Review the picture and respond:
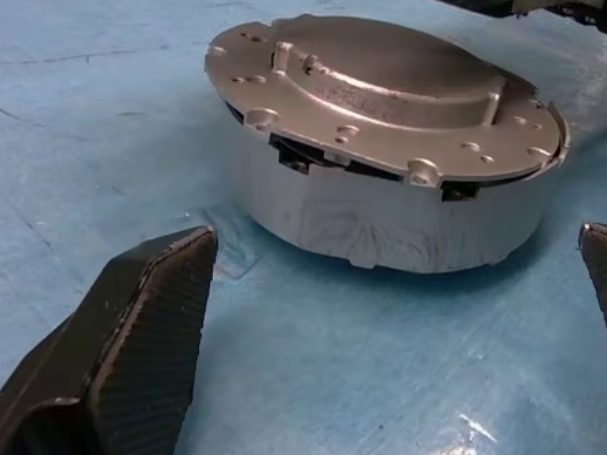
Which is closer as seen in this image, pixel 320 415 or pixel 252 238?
pixel 320 415

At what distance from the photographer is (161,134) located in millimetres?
175

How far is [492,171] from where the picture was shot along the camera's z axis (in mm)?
110

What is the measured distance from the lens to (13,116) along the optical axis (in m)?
0.18

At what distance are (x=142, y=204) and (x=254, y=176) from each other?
0.04 meters

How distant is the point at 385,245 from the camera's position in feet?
0.38

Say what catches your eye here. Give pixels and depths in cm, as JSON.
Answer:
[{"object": "lid", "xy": [383, 94], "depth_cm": 11.8}]

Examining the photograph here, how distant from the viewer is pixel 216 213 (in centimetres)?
14.6

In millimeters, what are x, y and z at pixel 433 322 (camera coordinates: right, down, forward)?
(29, 22, 121)

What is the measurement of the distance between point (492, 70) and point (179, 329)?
0.336 feet

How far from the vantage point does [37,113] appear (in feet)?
0.59

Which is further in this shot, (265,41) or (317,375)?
(265,41)

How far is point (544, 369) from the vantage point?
113 millimetres

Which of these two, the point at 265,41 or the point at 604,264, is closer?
the point at 604,264

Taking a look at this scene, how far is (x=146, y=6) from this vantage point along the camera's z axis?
0.886 ft

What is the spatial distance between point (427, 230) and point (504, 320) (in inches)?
1.22

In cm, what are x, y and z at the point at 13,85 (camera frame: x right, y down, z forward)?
(-10.0, -4.9, 19.2)

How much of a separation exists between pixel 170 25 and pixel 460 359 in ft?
0.68
